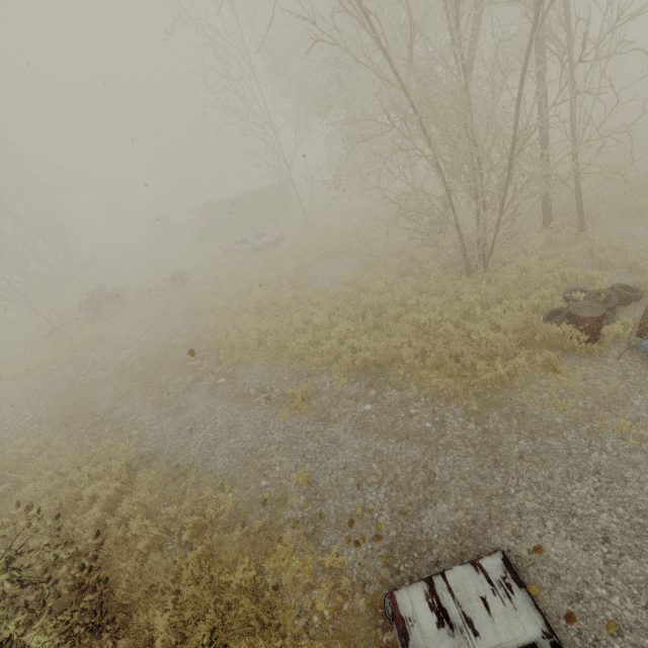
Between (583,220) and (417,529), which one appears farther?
(583,220)

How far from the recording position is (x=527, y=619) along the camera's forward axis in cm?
346

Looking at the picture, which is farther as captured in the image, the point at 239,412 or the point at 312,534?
the point at 239,412

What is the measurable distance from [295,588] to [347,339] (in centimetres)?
595

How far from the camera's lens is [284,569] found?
5.34 metres

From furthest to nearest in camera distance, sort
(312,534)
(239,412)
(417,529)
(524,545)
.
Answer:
1. (239,412)
2. (312,534)
3. (417,529)
4. (524,545)

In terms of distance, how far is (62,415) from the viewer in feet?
37.3

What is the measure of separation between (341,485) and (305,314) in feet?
21.1

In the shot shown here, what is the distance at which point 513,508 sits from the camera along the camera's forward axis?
4934mm

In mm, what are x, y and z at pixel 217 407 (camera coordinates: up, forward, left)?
(-2379, 9227, 3042)

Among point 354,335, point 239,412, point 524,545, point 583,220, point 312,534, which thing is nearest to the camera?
point 524,545

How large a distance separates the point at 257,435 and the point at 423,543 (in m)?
4.32

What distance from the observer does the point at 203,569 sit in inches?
223

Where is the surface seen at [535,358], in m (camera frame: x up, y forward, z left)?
(-0.77, 7.15, -4.66)

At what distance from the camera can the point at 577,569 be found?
4160 mm

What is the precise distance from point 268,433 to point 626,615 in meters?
6.37

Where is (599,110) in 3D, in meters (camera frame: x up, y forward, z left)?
(14.23, 21.62, -18.42)

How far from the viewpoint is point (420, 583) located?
13.2ft

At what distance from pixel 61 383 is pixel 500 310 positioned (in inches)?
652

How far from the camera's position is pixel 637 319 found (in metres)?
7.13
